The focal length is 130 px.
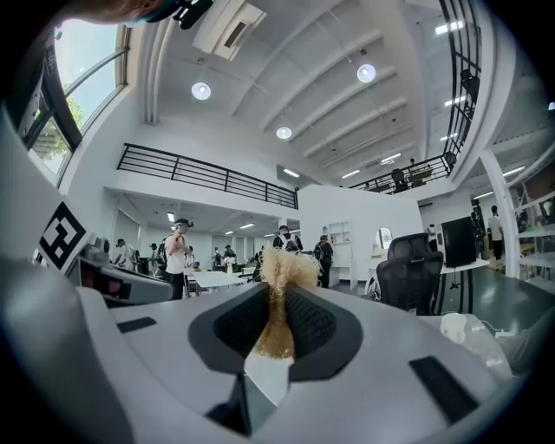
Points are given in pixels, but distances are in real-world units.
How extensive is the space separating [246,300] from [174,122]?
518.8 centimetres

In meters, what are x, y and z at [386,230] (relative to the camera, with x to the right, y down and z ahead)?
(2.797, 0.314, 2.770)

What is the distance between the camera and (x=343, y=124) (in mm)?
4249

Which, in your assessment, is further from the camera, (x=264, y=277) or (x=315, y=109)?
(x=315, y=109)

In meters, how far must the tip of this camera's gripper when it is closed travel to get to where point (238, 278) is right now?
1.89

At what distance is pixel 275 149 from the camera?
5.10m

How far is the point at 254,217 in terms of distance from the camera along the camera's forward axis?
4441mm

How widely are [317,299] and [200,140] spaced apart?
4.72 metres

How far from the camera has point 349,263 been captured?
3.22 m

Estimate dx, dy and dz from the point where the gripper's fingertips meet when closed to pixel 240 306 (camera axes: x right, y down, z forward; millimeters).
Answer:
(-14, -2, -41)

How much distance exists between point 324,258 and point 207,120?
18.708 feet

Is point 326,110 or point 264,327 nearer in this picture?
point 264,327

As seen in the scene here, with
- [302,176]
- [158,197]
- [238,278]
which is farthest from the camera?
[302,176]

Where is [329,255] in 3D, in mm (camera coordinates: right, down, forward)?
(1415, 1006, 3296)

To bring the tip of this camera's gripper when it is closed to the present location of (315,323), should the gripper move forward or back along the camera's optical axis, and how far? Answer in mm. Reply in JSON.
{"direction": "back", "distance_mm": 41}

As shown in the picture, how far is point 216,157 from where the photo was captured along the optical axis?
11.790ft

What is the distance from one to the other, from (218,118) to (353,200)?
5.29 metres

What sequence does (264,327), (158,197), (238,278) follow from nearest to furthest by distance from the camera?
(264,327), (238,278), (158,197)

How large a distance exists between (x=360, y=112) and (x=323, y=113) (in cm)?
147.5

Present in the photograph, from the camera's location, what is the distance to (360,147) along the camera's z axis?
15.641 ft

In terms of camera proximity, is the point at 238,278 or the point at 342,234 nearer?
the point at 238,278

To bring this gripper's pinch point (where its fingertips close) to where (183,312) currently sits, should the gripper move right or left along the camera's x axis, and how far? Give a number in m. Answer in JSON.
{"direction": "left", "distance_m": 0.039}

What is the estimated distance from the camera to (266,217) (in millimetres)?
4496

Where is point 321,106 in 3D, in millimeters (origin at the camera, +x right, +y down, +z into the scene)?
(1582, -4031, 3711)

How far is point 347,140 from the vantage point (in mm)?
4810

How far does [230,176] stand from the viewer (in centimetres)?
366.9

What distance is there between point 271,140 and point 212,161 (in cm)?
283.6
